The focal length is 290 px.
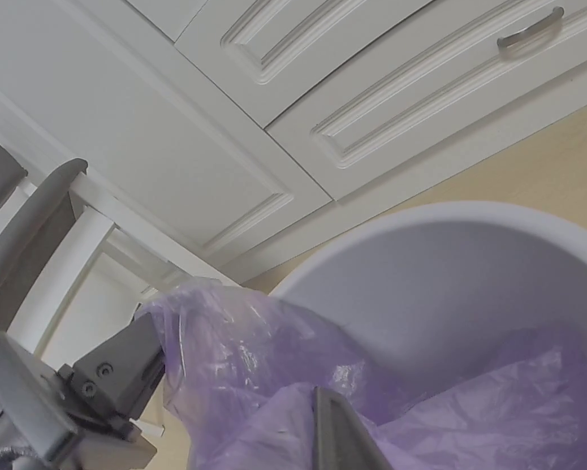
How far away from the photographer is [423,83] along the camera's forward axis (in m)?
0.354

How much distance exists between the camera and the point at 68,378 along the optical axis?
0.318 ft

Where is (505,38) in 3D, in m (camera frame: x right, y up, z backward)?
(0.272, 0.259, -0.283)

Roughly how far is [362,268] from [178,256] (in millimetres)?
273

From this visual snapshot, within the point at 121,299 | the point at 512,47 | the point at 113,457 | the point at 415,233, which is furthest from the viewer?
the point at 121,299

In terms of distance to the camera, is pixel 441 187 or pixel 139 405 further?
pixel 441 187

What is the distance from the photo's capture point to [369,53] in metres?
0.339

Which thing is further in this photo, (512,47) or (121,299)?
(121,299)

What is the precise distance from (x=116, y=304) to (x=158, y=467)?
2.320 feet

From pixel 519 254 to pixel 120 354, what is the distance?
0.177 metres

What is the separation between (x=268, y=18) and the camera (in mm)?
321

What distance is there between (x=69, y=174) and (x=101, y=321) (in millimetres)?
958

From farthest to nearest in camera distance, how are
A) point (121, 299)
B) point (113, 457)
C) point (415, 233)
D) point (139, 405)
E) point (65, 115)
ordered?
point (121, 299)
point (65, 115)
point (415, 233)
point (139, 405)
point (113, 457)

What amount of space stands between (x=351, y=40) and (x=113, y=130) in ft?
1.399

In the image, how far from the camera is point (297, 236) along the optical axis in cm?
61.6

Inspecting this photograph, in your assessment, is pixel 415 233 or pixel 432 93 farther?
pixel 432 93

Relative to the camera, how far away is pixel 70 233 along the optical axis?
0.289 metres

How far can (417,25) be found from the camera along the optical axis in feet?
0.990

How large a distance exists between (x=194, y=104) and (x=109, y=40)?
17.0 cm

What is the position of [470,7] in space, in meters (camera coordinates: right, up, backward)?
(0.215, 0.284, -0.269)

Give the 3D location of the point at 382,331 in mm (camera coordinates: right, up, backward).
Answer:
(61, -67, -190)

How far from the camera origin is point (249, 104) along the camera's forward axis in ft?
1.353

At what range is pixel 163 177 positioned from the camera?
0.537 metres
